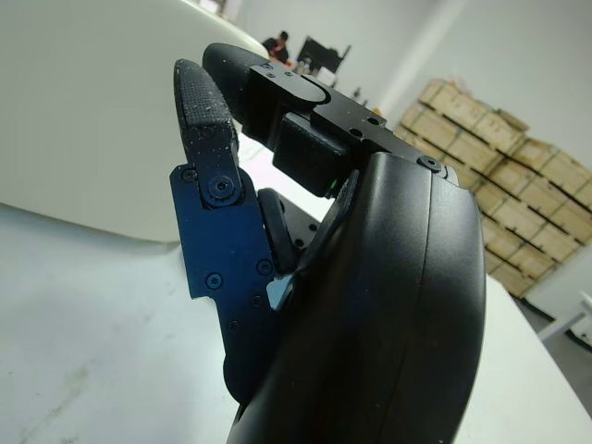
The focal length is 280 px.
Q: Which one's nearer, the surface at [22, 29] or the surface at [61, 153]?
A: The surface at [22, 29]
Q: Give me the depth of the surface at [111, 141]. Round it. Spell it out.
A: Seventeen centimetres
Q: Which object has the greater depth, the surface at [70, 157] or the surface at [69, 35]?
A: The surface at [70, 157]
